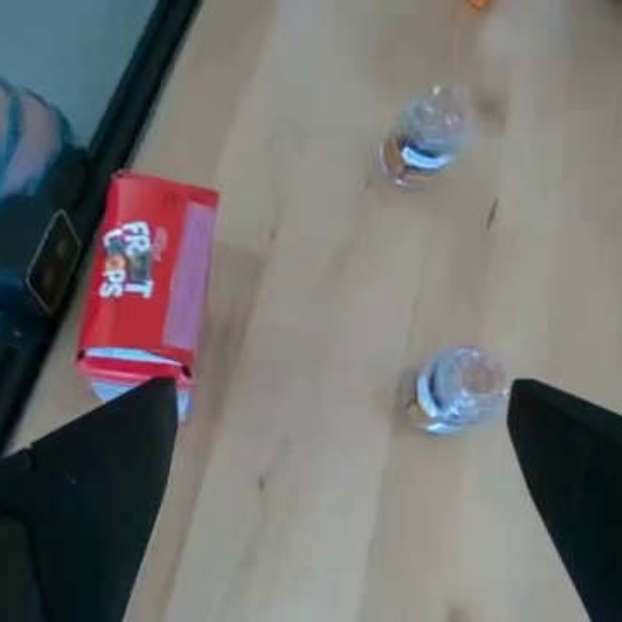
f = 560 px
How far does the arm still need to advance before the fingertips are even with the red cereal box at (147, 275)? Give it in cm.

~8.5 cm

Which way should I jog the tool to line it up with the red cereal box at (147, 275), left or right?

left

